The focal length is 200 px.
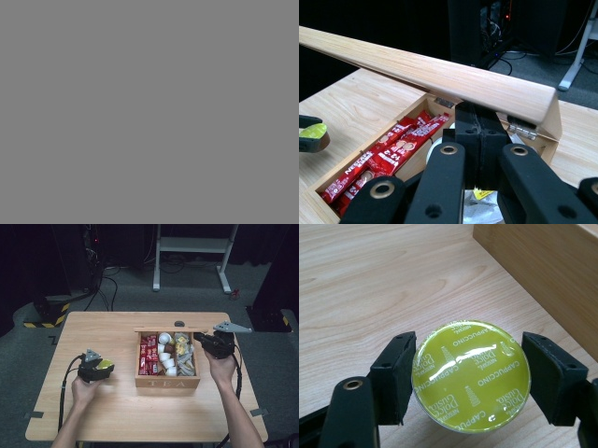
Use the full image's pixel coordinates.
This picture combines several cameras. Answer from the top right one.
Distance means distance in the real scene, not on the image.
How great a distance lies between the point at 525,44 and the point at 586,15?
0.497m

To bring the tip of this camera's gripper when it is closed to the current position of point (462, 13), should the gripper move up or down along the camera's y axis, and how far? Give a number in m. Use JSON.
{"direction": "up", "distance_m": 0.715}

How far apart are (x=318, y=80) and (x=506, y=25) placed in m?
1.591

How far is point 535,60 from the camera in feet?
5.930

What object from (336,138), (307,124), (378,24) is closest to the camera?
(307,124)

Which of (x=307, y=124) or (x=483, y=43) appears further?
(x=483, y=43)

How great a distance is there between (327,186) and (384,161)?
3.06 inches

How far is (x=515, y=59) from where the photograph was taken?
1.860 meters

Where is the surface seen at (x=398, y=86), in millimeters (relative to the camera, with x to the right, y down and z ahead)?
(-131, -68, 540)

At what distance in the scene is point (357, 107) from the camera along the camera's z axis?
0.491 metres

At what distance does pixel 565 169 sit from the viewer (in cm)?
30.2

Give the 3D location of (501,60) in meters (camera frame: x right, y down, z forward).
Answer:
(0.494, -0.483, 1.874)

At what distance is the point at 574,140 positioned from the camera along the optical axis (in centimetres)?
33.9

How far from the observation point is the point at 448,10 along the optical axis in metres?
1.432

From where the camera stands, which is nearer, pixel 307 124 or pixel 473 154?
pixel 473 154

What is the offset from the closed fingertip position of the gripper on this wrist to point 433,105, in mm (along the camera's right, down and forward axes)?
(-39, -17, 246)

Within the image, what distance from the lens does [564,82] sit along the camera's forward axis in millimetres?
1443

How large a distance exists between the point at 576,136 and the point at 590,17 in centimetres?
143.2

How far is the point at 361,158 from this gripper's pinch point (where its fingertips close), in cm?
21.6

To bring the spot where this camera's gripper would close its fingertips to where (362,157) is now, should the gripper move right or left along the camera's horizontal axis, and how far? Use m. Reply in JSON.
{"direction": "left", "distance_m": 0.128}

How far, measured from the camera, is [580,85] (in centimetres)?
145.7

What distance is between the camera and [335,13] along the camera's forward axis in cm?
109.2

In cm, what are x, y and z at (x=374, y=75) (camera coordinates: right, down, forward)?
(-21.7, -10.8, 60.3)

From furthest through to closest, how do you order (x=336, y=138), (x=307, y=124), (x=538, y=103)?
(x=336, y=138) → (x=307, y=124) → (x=538, y=103)

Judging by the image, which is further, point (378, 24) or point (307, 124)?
point (378, 24)

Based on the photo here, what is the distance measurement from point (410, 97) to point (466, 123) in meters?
0.418

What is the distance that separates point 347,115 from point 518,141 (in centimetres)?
38.7
